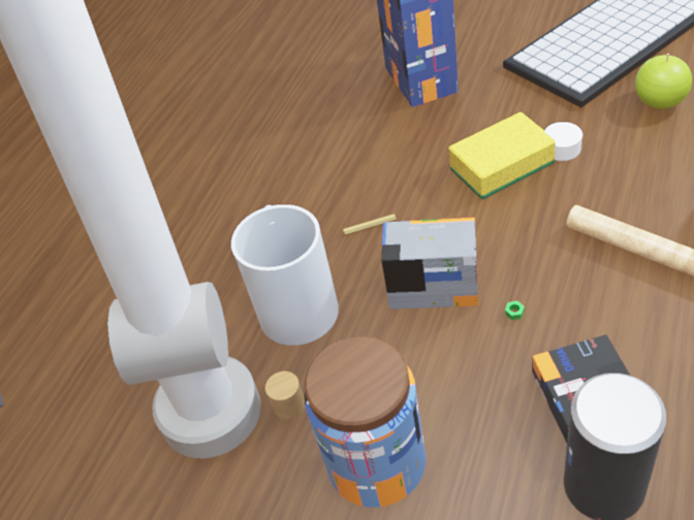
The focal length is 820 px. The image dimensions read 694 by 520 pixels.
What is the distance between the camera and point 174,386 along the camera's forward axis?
2.264ft

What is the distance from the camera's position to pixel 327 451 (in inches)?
24.96

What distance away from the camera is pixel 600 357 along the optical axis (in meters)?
0.722

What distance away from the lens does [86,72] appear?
20.36 inches

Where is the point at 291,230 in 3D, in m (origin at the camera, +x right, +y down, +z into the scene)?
(-0.054, -0.029, 0.805)

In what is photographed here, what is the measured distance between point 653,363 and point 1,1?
0.598m

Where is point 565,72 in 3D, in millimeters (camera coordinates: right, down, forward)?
(274, -235, 1018)

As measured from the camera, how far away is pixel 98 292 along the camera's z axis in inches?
35.52

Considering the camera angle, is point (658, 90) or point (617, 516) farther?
point (658, 90)

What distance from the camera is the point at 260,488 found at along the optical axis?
0.716 metres

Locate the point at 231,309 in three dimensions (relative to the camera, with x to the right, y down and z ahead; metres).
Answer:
(-0.120, 0.051, 0.858)

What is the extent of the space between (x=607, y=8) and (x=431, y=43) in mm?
287

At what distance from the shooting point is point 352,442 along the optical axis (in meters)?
0.602

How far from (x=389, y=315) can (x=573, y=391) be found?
203 mm

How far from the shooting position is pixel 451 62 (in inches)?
39.76

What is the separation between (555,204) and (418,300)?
0.663 feet

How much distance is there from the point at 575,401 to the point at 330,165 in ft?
1.604

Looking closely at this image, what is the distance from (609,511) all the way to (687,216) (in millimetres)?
363

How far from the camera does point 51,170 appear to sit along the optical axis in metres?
1.058
